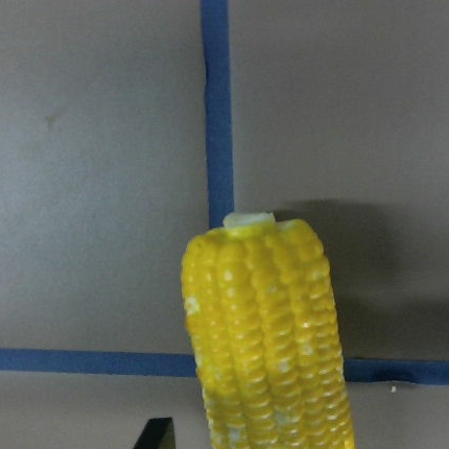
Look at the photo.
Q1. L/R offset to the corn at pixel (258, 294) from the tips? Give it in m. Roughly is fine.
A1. left 0.02 metres

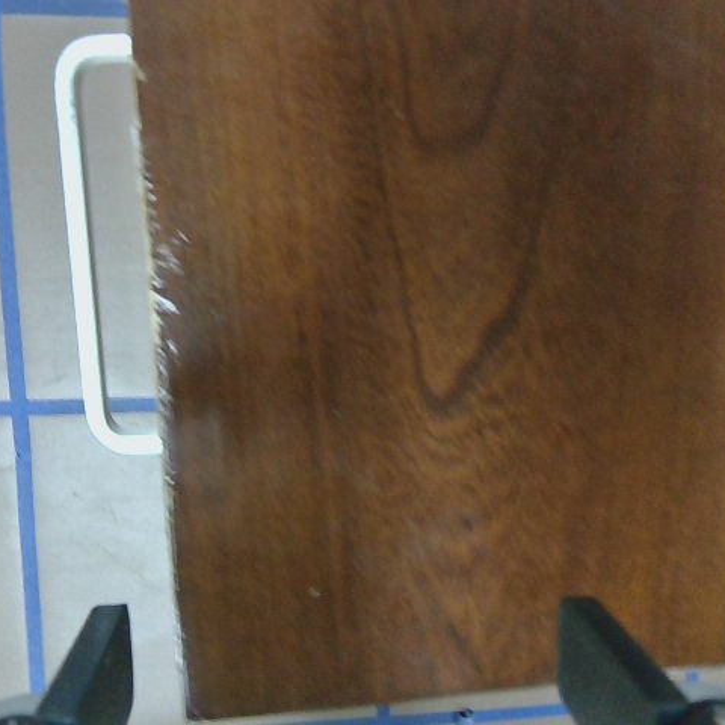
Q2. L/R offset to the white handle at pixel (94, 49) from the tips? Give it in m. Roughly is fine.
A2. left 0.09 metres

